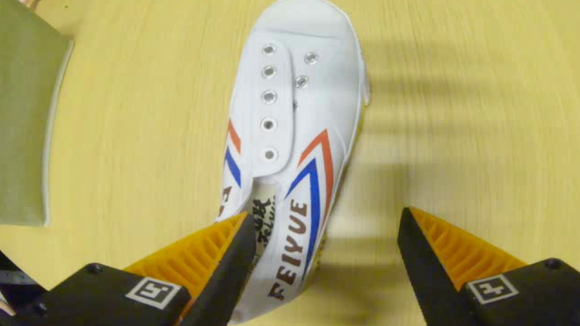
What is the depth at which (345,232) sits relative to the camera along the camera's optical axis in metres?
0.198

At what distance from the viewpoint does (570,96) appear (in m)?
0.161

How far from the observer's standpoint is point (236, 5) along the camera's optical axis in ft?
0.788

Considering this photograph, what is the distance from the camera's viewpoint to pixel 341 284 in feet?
0.639

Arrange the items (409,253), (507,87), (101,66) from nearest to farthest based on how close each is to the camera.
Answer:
1. (409,253)
2. (507,87)
3. (101,66)

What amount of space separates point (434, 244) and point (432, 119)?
11.7 centimetres

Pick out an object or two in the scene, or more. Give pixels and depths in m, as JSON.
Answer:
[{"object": "wooden worktop", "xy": [488, 89], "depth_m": 0.181}]

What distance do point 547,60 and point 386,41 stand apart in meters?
0.159

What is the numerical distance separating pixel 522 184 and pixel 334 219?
0.478 feet

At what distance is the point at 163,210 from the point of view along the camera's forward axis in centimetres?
22.6

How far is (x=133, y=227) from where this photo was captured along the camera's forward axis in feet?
0.749

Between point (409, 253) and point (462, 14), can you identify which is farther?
point (462, 14)

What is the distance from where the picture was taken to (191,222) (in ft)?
0.727

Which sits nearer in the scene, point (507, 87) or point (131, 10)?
point (507, 87)

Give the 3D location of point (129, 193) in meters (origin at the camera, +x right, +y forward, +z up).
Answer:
(-0.143, 0.233, -0.040)

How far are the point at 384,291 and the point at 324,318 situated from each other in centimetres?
5.1

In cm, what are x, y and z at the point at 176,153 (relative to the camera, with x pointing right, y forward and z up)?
(-9.4, 23.0, 0.5)

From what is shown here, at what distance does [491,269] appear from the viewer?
86mm
